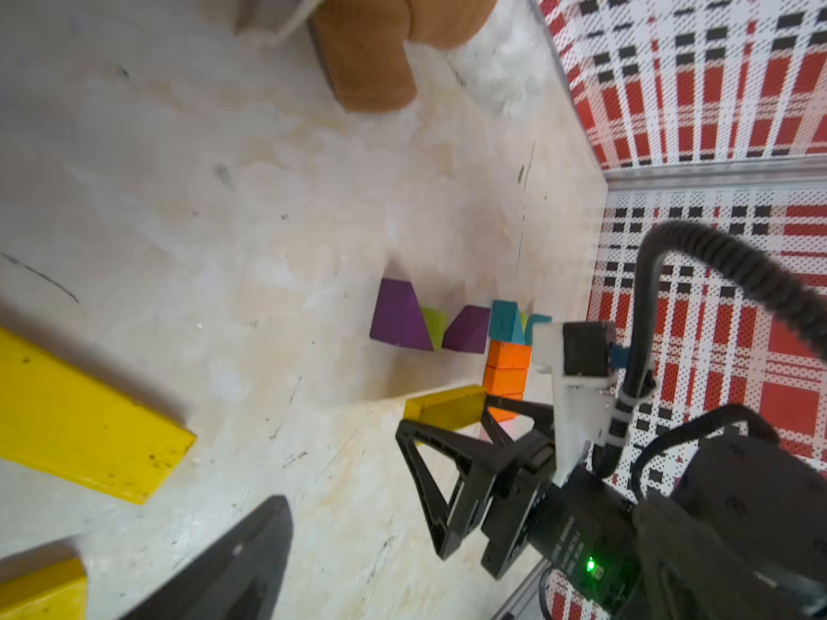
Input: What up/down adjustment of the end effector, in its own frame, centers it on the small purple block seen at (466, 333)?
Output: Down 2.9 in.
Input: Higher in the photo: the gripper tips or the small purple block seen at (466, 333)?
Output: The small purple block seen at (466, 333).
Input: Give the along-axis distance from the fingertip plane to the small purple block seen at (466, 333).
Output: 8.7 in.
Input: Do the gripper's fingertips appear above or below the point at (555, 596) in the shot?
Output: Above.
